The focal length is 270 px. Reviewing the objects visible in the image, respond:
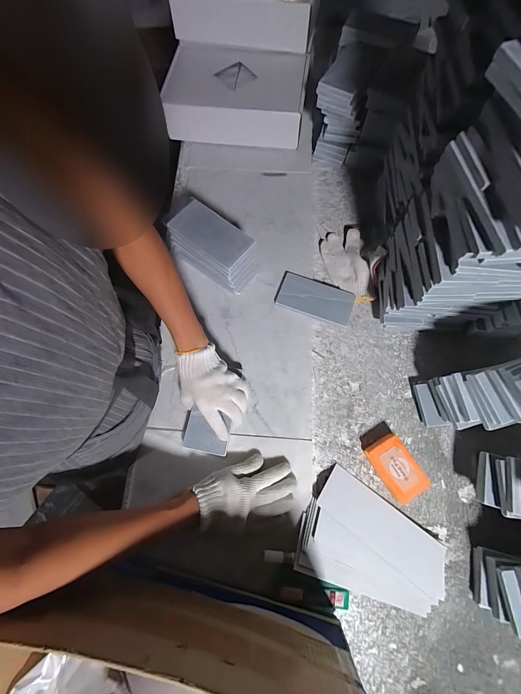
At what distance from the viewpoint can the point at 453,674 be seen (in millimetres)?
397

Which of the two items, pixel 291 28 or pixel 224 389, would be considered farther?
pixel 291 28

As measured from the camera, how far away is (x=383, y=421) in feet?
1.653

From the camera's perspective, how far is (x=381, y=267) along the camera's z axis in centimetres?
53.4

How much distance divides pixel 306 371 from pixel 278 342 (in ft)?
0.254

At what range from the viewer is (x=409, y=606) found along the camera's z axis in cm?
39.6

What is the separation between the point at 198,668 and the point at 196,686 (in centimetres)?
1.6

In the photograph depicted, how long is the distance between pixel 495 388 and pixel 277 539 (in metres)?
0.396

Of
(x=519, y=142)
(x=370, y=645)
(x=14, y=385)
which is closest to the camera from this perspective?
(x=14, y=385)

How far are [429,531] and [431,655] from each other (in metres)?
0.160

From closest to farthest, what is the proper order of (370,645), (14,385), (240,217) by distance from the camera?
1. (14,385)
2. (370,645)
3. (240,217)

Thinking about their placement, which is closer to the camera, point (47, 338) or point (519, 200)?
point (47, 338)

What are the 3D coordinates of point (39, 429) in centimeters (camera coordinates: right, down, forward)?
(-16.2, 6.1, 20.1)

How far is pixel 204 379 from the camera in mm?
427

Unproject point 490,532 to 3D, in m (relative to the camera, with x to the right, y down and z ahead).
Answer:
(0.375, 0.302, 0.444)

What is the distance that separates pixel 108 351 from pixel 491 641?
0.678m

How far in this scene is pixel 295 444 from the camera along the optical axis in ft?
1.569

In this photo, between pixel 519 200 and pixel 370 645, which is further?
pixel 370 645

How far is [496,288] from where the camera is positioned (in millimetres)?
380

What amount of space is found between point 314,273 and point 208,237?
240 mm

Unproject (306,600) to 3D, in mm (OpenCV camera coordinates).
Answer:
(69, 380, 408)

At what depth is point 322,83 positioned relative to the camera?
548mm

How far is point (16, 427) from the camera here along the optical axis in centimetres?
18.4
